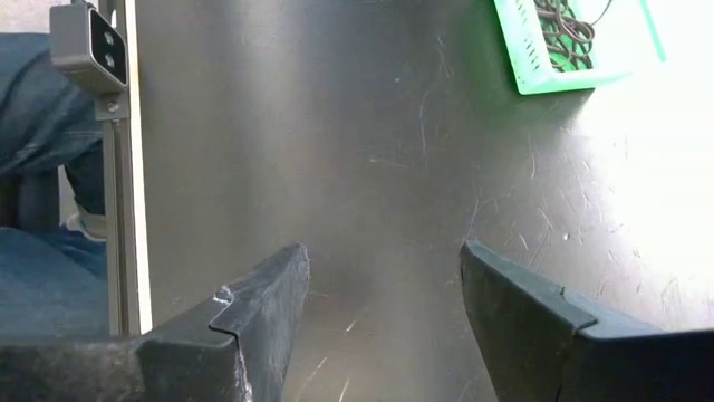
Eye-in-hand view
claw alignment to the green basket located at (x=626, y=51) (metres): 0.226 to the right / 0.069 up
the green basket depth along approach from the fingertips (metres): 0.246
